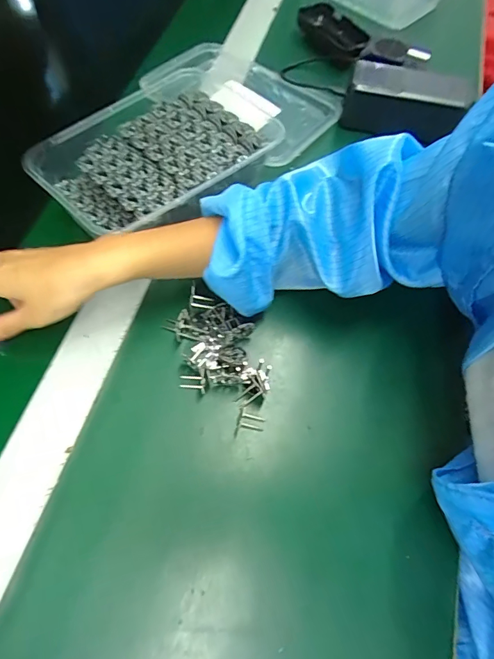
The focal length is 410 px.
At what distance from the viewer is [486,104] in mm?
264

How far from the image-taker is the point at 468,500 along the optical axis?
0.23m

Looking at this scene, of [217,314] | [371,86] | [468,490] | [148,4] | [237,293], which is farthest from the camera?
[148,4]

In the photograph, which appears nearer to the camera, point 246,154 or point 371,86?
point 246,154

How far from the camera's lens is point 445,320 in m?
0.37

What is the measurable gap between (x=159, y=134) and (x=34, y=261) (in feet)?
0.60

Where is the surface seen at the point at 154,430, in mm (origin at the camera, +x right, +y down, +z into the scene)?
(-79, 86, 343)

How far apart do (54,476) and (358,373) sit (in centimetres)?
26.7

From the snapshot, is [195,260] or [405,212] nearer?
[405,212]

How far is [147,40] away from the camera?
113.5cm

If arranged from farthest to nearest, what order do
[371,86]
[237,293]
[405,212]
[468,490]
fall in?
[371,86]
[237,293]
[405,212]
[468,490]

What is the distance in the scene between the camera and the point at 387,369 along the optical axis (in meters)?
0.37

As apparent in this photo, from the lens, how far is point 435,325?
37.2cm

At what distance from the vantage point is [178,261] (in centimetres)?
33.3

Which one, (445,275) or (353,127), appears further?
(353,127)

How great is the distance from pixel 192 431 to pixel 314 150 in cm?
35.5

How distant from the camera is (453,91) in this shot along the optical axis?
1.610ft

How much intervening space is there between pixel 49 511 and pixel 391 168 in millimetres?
344

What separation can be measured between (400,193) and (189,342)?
198 mm

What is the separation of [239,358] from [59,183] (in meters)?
0.25

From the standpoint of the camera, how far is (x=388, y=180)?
303 mm

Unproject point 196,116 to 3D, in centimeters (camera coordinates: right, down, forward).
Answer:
(-5.3, -21.3, 42.7)

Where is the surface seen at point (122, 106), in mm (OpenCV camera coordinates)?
(-126, -222, 418)
